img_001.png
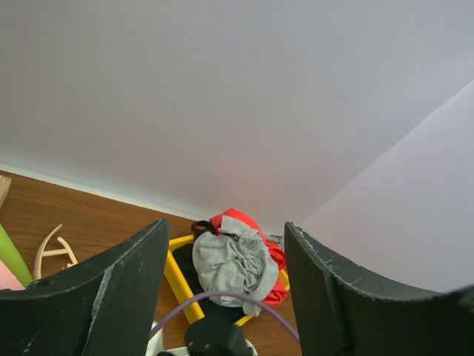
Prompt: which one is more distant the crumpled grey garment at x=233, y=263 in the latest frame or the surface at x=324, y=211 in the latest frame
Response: The surface at x=324, y=211 in the latest frame is further away.

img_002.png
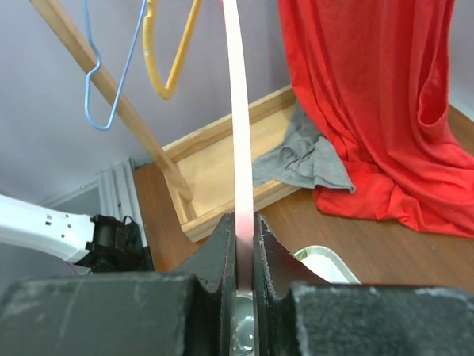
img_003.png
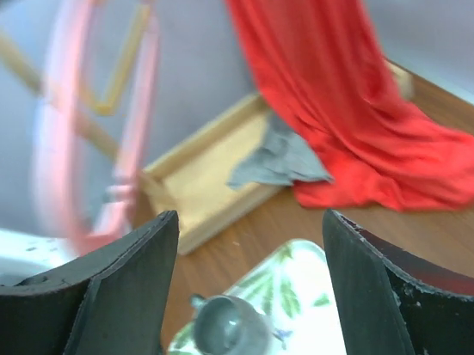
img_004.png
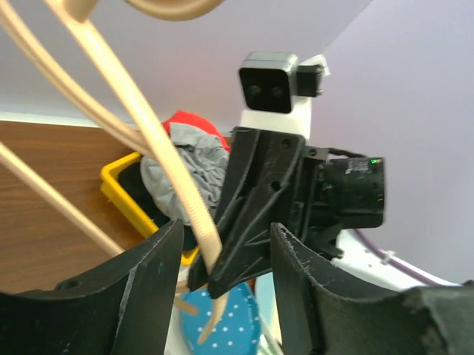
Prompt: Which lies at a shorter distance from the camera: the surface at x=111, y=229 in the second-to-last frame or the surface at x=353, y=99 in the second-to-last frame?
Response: Pretty sure it's the surface at x=111, y=229 in the second-to-last frame.

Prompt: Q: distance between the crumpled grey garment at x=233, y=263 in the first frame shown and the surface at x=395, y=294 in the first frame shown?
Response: Roughly 0.622 metres.

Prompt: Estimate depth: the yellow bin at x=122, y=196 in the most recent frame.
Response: Estimated at 0.530 metres.

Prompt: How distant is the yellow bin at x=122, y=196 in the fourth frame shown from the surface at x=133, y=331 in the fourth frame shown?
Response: About 0.493 metres apart.

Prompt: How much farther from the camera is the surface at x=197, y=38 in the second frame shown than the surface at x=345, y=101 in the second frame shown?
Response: By about 0.085 metres.

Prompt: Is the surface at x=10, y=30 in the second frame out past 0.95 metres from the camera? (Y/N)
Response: N

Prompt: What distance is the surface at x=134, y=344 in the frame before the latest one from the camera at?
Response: Maybe 0.094 metres.

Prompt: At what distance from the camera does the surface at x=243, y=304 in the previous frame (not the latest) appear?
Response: The surface at x=243, y=304 in the previous frame (not the latest) sits about 0.487 metres away.

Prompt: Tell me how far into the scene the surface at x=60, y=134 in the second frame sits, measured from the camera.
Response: Somewhere near 0.691 metres.

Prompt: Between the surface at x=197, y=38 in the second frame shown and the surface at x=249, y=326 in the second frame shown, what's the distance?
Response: ~0.550 metres

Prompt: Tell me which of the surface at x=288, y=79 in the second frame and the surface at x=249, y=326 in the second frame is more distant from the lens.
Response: The surface at x=288, y=79 in the second frame is deeper.

